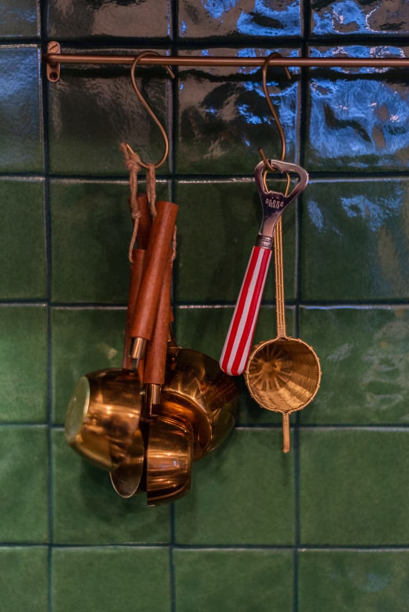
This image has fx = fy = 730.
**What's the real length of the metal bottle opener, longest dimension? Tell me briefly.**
It's 17.2 cm long.

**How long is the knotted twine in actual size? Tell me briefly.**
I'd say 9.3 cm.

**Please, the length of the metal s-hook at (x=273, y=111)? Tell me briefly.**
close to 9.3 cm

